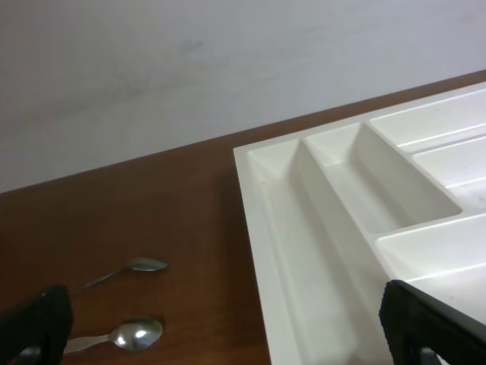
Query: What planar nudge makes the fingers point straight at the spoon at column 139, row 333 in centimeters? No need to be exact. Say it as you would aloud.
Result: Left: eight centimetres; down: seventeen centimetres.
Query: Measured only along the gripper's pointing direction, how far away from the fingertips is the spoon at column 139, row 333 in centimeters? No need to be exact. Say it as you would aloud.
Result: Thirteen centimetres.
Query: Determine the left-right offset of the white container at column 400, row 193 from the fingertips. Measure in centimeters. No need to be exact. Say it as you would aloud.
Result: Right: eighteen centimetres.
